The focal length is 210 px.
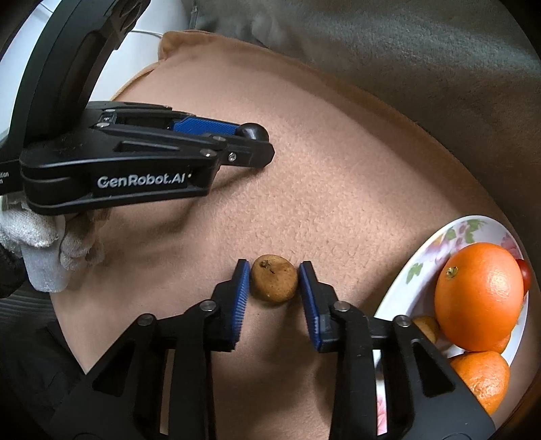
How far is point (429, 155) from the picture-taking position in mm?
131

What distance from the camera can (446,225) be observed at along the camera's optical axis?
3.64 inches

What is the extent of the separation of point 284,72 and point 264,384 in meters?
0.275

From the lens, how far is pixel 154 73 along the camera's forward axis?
0.231 metres

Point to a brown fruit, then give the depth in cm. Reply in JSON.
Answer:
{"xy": [275, 283], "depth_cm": 10.8}

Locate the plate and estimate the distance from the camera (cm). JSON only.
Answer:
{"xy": [426, 250], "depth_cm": 9.3}

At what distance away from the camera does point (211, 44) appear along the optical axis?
20.9 cm

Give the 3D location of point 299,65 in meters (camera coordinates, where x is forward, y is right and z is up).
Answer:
(0.174, 0.028, 0.153)

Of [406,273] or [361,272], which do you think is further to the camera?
[361,272]

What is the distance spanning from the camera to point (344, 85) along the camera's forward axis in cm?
15.6

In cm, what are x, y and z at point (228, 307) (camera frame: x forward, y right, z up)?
(7.9, -1.8, -3.9)

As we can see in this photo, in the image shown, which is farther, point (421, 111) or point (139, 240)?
point (139, 240)

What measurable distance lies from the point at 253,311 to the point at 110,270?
14.7cm

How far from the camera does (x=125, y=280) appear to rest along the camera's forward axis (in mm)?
146

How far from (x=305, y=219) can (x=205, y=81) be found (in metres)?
0.195

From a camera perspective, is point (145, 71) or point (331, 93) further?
point (145, 71)

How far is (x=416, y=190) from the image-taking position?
0.424ft

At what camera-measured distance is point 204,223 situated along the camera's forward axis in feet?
0.493

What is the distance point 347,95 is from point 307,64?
0.051 m
